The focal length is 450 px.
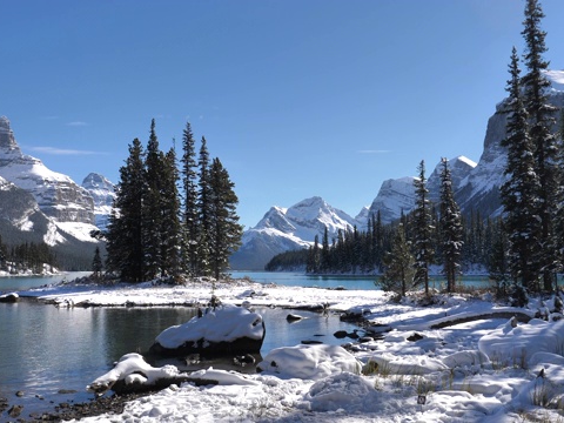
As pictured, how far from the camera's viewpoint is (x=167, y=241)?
52444 millimetres

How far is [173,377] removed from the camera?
489 inches

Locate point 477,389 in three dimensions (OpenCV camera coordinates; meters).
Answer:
(4.27, 3.88, 9.53)

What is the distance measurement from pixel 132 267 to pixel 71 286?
7.02 metres

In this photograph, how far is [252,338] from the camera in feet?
60.2

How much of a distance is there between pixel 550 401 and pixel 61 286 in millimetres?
55997

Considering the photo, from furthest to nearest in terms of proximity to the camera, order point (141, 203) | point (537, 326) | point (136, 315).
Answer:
point (141, 203), point (136, 315), point (537, 326)

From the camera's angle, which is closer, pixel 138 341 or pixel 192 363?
pixel 192 363

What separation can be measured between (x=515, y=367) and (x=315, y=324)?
52.3ft

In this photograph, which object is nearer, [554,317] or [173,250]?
[554,317]

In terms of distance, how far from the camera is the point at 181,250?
174 ft

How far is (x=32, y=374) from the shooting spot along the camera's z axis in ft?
48.1

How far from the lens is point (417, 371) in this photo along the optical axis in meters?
11.9

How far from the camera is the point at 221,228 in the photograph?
2385 inches

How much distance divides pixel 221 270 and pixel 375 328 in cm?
4159

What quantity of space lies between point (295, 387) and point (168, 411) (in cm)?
324

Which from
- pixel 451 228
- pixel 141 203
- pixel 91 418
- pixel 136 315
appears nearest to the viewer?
pixel 91 418

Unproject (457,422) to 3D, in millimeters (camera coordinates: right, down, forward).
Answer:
(3034, 3643, 7563)

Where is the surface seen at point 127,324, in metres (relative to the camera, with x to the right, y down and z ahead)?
(-8.81, 6.48, 25.92)

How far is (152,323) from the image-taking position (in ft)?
86.7

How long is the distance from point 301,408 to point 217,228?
171 feet

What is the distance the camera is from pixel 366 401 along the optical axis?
8.93 meters

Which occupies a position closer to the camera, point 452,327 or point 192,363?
point 192,363
